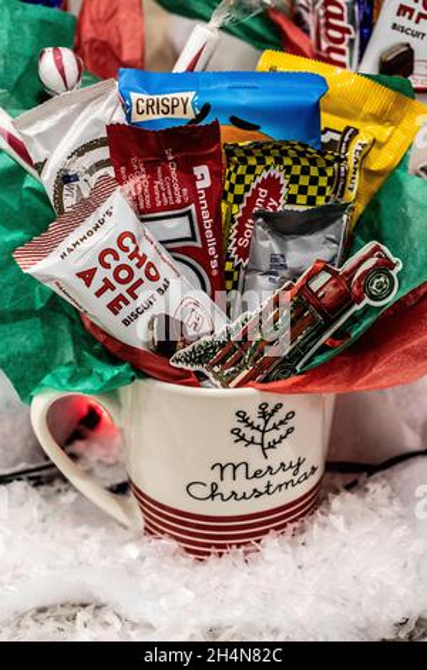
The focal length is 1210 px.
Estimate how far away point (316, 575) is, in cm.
59.2
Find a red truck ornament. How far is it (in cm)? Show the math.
Pixel: (293, 320)
Edge pixels: (177, 365), (399, 263)
Apparent span = √((399 - 177)² + (365 - 263)²) = 244 px
Real span ≈ 11.3 cm
Depth = focal length · real span / apparent span = 1210 · 11.3 / 244 = 56.0 cm
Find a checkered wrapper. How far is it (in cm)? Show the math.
Pixel: (272, 190)
Edge pixels: (224, 234), (333, 151)
Apparent span = √((333 - 224)² + (234 - 151)²) = 137 px
Real span ≈ 6.6 cm
Depth = focal length · real span / apparent span = 1210 · 6.6 / 137 = 58.3 cm
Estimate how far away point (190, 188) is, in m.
0.571
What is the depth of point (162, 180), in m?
0.570
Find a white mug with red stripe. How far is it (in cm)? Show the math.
Pixel: (208, 459)
Edge pixels: (46, 451), (322, 468)
Apparent span = √((322 - 46)² + (468 - 451)²) = 277 px
Real span ≈ 13.5 cm
Depth = focal length · real span / apparent span = 1210 · 13.5 / 277 = 59.0 cm
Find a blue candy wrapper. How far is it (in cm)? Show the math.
Pixel: (228, 103)
Edge pixels: (120, 93), (319, 110)
Apparent span = √((319 - 120)² + (110 - 93)²) = 200 px
Real span ≈ 9.6 cm
Depth = focal length · real span / apparent span = 1210 · 9.6 / 200 = 58.1 cm
